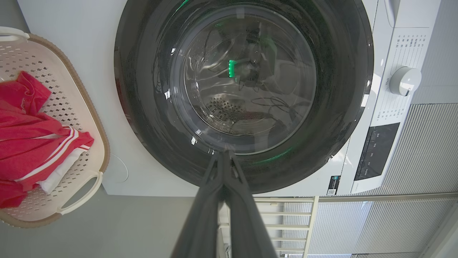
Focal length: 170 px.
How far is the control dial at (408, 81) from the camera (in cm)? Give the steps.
Actual size ~ 4.6 cm
Edge pixels: (391, 77), (419, 84)
Size in the image = sqrt((419 - 391)**2 + (84 - 77)**2) = 29 px
Depth = focal length * actual size / size in the image = 170 * 4.6 / 29 = 27.0 cm
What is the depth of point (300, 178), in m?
0.36
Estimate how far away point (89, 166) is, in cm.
36.5
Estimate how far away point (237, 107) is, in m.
0.37
